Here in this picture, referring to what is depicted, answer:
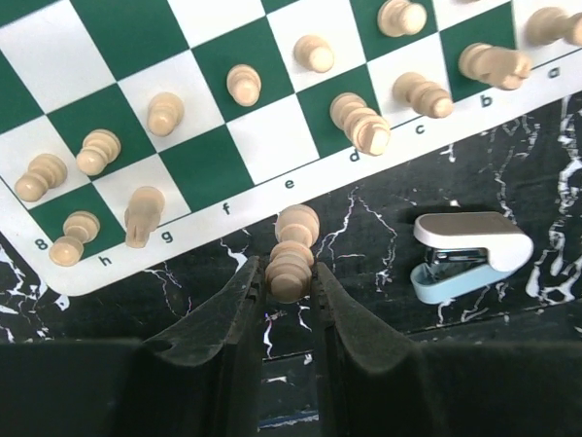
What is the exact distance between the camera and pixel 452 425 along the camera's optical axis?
0.097 feet

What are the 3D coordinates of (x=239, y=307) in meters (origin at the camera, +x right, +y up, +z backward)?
(-0.012, -0.021, -0.098)

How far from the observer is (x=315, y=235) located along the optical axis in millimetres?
168

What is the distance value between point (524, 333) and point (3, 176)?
0.349 m

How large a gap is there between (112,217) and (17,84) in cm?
7.4

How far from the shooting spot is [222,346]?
7.3cm

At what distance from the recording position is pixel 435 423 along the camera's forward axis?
0.030 m

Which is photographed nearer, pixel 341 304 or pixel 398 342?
pixel 398 342

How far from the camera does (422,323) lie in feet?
0.953

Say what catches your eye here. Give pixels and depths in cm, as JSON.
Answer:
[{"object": "small light-blue stapler", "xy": [470, 256], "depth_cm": 24.1}]

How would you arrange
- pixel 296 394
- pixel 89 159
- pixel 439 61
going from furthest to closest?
pixel 296 394, pixel 439 61, pixel 89 159

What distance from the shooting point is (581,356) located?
33 millimetres

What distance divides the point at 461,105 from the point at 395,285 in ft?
0.384

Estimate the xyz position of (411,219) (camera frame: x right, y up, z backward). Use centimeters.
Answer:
(7.1, -0.1, -24.8)

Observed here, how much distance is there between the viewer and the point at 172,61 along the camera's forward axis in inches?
7.46

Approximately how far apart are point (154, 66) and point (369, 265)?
163 mm

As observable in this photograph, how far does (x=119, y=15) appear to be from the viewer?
0.178 metres

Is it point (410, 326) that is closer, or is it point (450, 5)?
point (450, 5)
